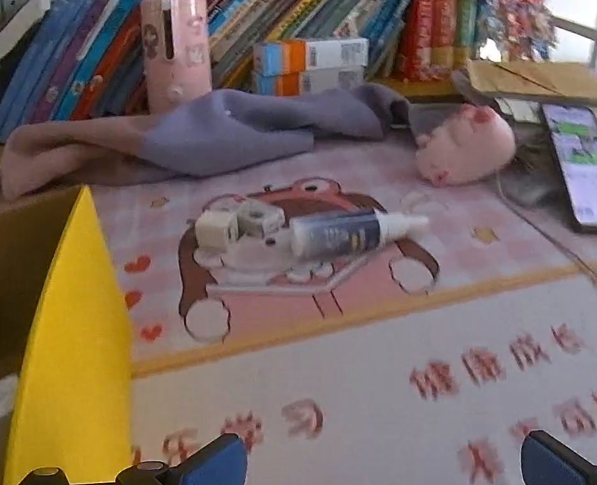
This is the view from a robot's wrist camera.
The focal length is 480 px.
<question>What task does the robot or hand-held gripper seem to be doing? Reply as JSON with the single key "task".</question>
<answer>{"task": "picking up small items from the desk, possibly to put them in the box"}</answer>
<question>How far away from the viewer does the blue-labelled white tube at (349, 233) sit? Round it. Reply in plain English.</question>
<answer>Roughly 37 cm from the viewpoint.</answer>
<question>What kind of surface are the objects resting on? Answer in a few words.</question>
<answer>A desk with a cartoon-printed cover</answer>
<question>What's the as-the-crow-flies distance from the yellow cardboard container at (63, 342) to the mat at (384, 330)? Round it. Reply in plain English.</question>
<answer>Around 21 cm, point to point.</answer>
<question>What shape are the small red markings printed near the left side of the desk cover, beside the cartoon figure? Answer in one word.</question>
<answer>Hearts</answer>
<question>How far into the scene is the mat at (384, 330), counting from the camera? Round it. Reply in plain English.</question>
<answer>The mat at (384, 330) sits about 32 cm away.</answer>
